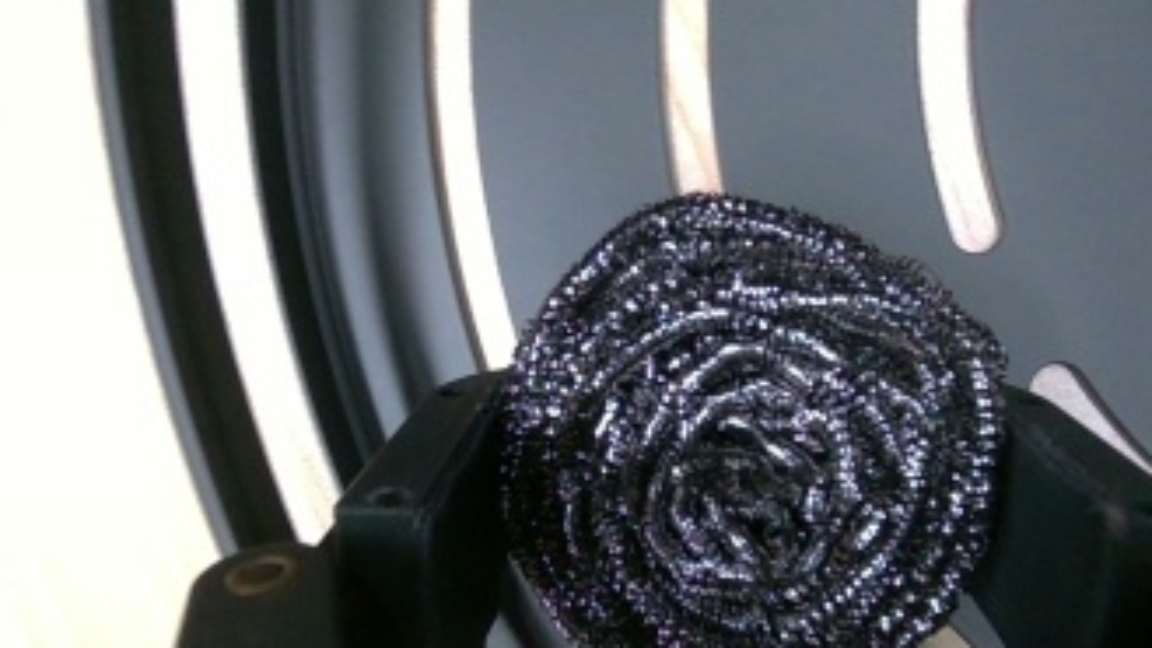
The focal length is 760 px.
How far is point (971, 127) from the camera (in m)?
0.118
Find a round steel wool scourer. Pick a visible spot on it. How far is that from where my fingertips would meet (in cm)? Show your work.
Where the fingertips would meet: at (713, 411), depth ≈ 11.2 cm
Round steel wool scourer: at (754, 411), depth ≈ 6.7 cm
Ahead = object depth − fingertip depth = 6.7 − 11.2 = -4.5 cm
Right of the fingertips ≈ 0.0 cm
Down from the fingertips ≈ -0.3 cm
Total distance = √(ahead² + right² + down²) = √((-4.5)² + 0.0² + (-0.3)²) = 4.5 cm
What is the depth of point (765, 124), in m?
0.123
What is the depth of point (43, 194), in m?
0.146
